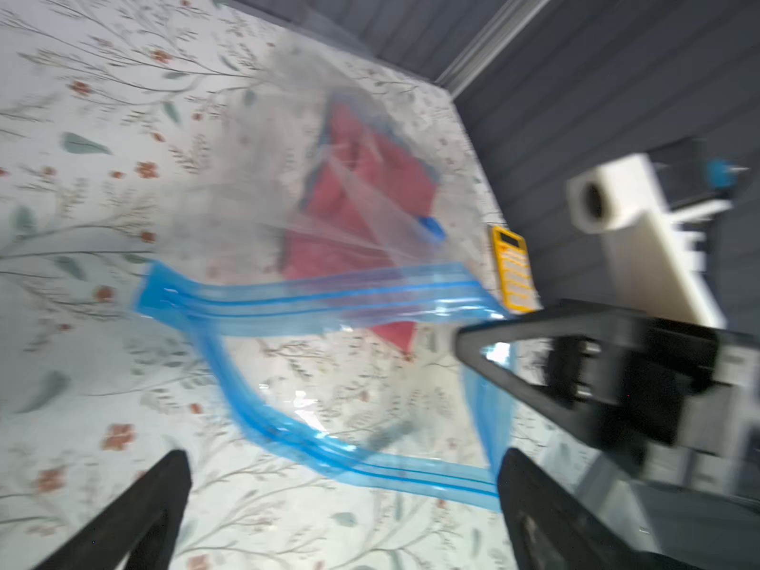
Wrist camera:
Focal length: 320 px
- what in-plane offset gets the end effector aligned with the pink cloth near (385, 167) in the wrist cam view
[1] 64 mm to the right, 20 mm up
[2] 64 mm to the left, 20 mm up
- [1] 64 mm to the right, 20 mm up
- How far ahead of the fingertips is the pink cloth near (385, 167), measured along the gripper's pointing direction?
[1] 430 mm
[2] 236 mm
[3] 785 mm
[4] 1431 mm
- [1] 430 mm
